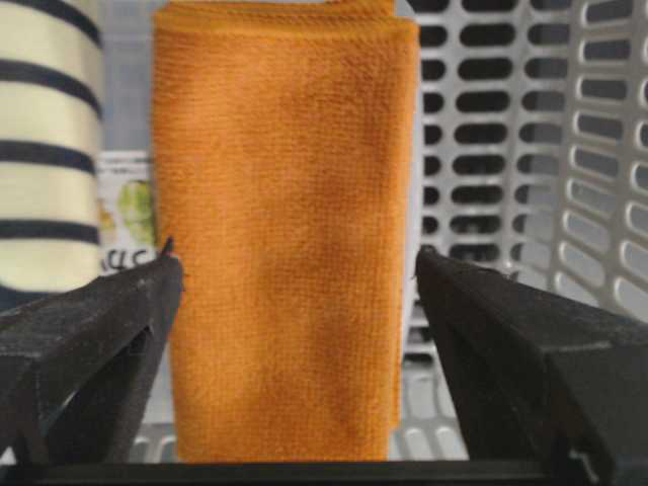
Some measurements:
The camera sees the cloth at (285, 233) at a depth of 0.18 metres.
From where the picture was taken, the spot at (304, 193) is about 0.18 metres away.
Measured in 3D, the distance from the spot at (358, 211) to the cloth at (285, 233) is 0.02 metres.
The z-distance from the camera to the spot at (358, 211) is 0.18 metres.
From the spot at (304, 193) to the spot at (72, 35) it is 0.07 metres.
